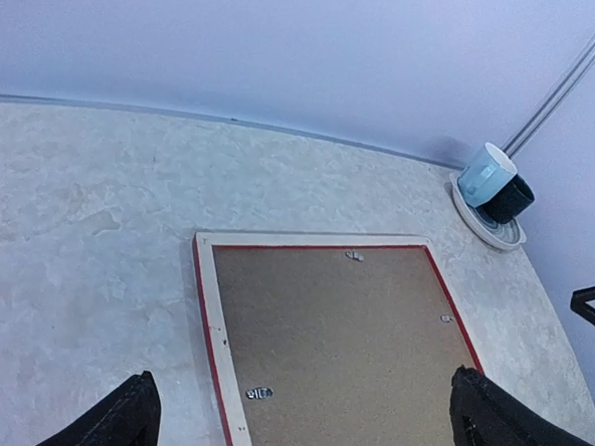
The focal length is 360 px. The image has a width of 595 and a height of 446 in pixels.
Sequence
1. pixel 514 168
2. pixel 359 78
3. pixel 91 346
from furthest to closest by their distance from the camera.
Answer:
pixel 514 168 > pixel 359 78 > pixel 91 346

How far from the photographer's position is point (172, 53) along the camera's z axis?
0.418m

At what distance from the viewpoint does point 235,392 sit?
0.868 ft

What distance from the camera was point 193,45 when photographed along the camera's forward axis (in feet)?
1.371

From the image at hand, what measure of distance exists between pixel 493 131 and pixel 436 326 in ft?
1.768

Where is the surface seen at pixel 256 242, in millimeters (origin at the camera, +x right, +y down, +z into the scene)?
(-42, 20, 367)

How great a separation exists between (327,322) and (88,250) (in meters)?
0.245

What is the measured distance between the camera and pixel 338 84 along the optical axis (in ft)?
1.742

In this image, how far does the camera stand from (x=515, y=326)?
492mm

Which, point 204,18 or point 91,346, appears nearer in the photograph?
point 91,346

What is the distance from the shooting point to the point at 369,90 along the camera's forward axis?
1.820 feet

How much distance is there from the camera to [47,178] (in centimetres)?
32.0

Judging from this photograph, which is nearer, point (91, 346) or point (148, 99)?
point (91, 346)

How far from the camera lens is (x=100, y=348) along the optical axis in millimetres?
251

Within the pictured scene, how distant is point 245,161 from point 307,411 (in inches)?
12.48

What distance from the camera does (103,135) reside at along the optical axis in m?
0.390

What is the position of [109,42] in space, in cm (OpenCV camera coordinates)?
(-24.3, -23.2, 37.3)

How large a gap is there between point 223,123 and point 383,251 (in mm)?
288

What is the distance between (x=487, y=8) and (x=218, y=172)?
505 millimetres

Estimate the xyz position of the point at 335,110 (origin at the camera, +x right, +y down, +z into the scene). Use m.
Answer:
(0.063, -0.188, 0.575)

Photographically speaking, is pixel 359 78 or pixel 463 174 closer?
pixel 359 78

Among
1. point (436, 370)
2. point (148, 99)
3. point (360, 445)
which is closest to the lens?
point (360, 445)
